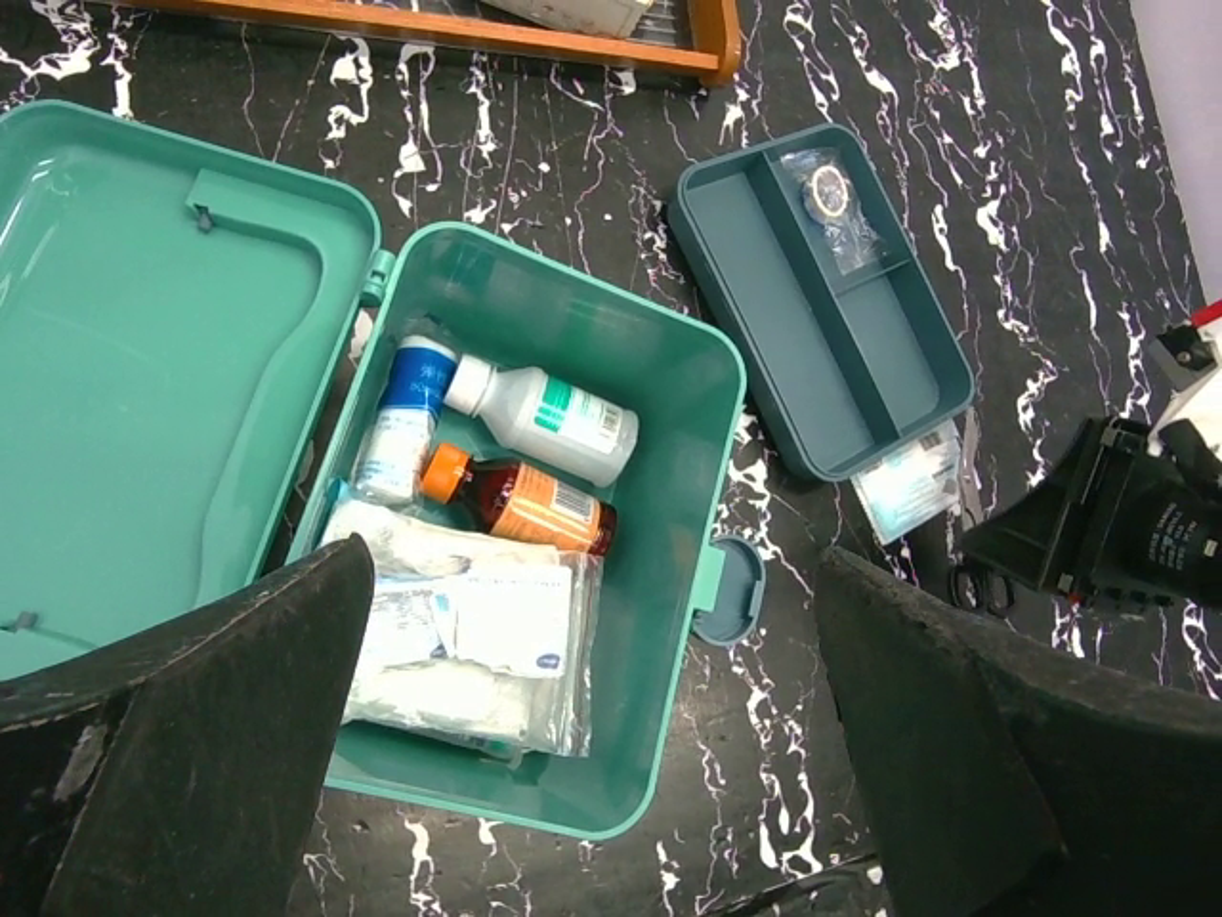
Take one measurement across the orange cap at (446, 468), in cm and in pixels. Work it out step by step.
True size ≈ 2.7 cm
Opposite edges: (429, 498), (457, 450)
Apparent size = √((457 − 429)² + (498 − 450)²) = 56 px
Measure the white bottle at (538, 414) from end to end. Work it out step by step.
True size ≈ 9.9 cm
Opposite edges: (453, 379), (631, 453)
Apparent size = √((631 − 453)² + (453 − 379)²) = 193 px
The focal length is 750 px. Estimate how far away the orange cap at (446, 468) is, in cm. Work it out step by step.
Distance = focal length × true size / apparent size = 750 × 2.7 / 56 = 36.2 cm
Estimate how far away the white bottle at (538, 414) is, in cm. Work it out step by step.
Distance = focal length × true size / apparent size = 750 × 9.9 / 193 = 38.5 cm
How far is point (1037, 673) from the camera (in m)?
0.08
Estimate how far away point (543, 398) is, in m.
0.38
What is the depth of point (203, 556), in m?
0.28
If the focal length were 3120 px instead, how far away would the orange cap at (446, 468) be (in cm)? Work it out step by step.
Distance = focal length × true size / apparent size = 3120 × 2.7 / 56 = 150.4 cm
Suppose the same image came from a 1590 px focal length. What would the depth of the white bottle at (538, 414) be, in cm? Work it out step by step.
Distance = focal length × true size / apparent size = 1590 × 9.9 / 193 = 81.6 cm
